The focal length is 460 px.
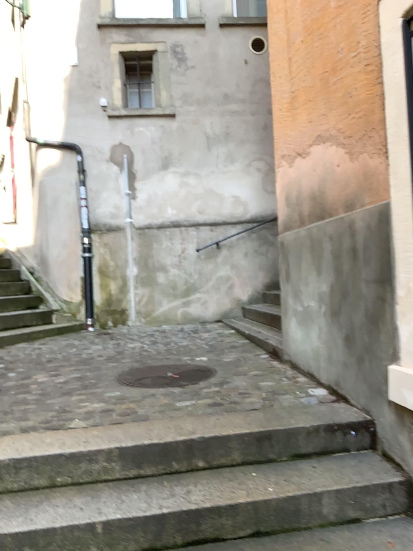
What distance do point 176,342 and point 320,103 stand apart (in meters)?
2.63

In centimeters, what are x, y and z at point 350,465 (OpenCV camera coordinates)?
(64, 86, 206)

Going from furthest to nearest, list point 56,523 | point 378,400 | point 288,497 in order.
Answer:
point 378,400
point 288,497
point 56,523

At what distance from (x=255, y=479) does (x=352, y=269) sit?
3.65 ft

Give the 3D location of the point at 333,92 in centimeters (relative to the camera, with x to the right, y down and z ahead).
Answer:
(68, -97, 246)

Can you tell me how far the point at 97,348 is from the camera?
4375 mm

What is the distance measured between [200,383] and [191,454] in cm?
85

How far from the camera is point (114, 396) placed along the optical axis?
108 inches

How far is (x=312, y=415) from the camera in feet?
7.54

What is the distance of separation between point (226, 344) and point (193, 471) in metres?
2.13

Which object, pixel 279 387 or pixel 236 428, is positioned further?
pixel 279 387

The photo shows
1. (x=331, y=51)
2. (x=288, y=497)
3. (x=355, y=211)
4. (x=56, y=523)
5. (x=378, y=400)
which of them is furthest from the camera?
(x=331, y=51)

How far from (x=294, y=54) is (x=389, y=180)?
56.9 inches

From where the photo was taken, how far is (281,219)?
3318 millimetres

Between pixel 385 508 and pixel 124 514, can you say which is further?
pixel 385 508

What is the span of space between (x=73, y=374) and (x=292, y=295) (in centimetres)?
169

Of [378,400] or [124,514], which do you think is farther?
[378,400]

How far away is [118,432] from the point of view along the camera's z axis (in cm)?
215

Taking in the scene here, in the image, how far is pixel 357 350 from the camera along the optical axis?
7.65ft

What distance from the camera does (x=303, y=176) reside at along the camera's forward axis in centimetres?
296

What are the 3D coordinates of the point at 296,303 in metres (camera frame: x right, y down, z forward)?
(0.62, 0.20, 3.16)

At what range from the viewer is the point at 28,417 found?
7.93 ft

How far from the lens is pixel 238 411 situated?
238cm
